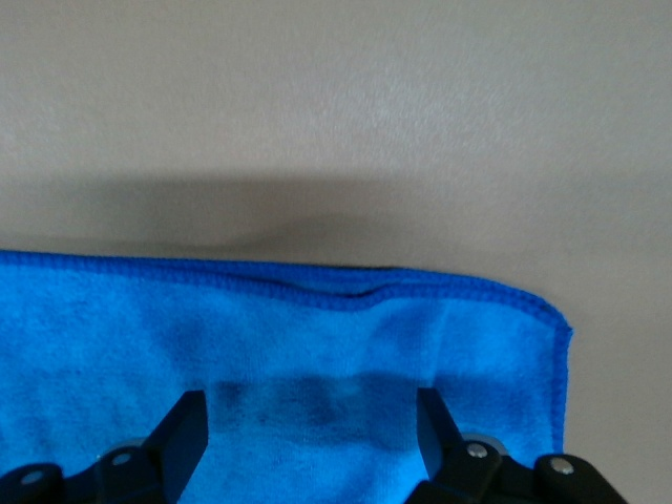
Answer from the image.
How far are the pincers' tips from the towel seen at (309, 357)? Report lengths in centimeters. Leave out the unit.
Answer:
2.4
